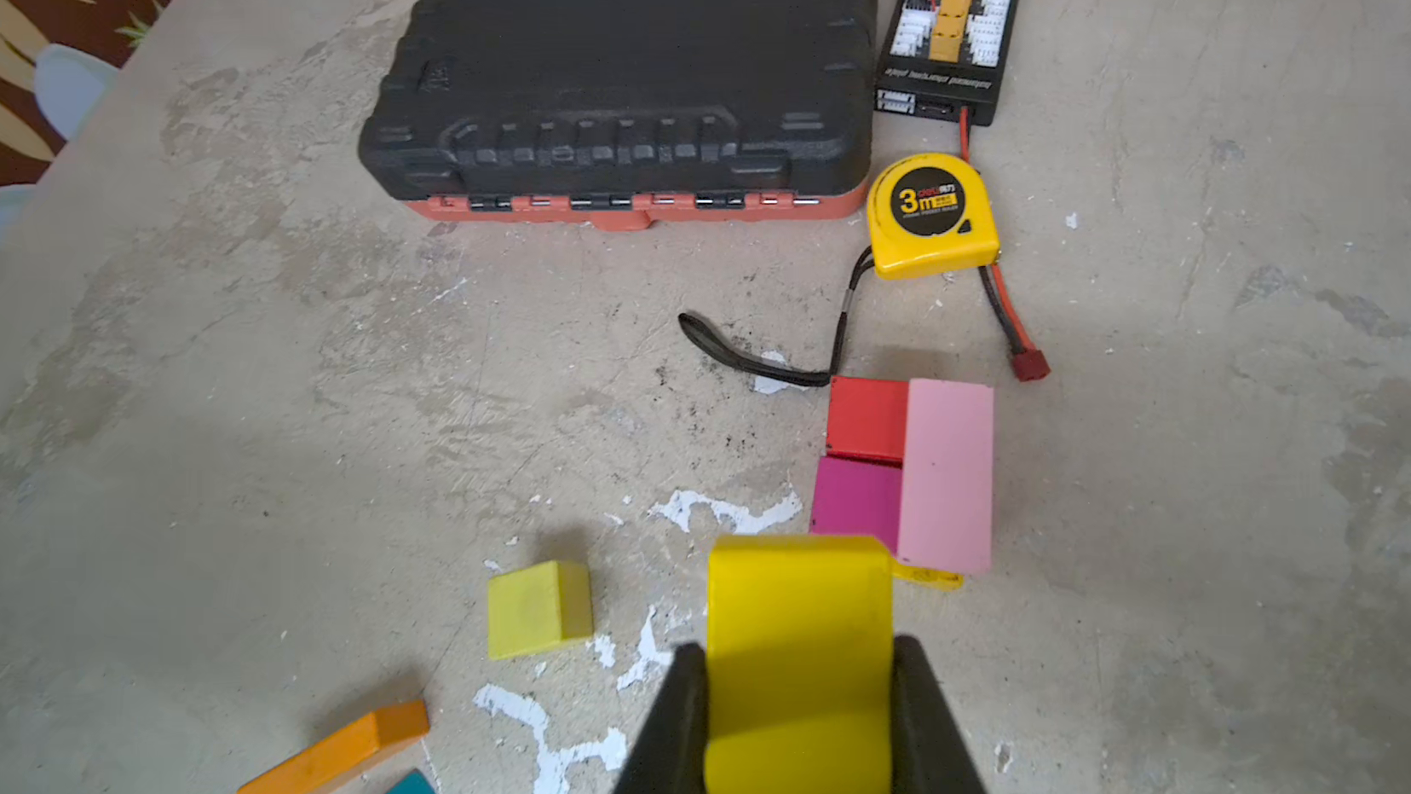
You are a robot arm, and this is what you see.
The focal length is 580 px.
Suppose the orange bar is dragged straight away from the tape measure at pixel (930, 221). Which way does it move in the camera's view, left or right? Left.
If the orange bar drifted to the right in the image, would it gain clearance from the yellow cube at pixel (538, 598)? No.
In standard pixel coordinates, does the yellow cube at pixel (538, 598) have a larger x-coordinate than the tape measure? No.
